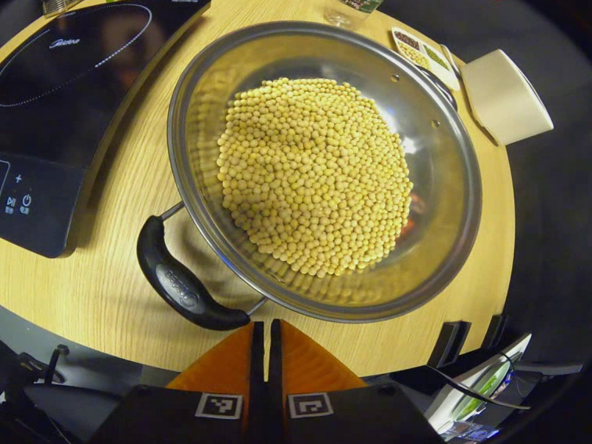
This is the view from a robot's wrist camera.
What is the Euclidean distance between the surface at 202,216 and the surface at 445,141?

Around 24.2 cm

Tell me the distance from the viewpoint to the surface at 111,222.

Around 14.6 cm

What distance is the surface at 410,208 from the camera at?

Around 22.2 cm

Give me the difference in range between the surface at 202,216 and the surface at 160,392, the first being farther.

Around 5.5 cm

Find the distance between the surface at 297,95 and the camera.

Around 19.7 cm

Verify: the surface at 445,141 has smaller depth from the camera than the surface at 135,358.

No

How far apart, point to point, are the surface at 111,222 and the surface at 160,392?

Around 14.4 cm

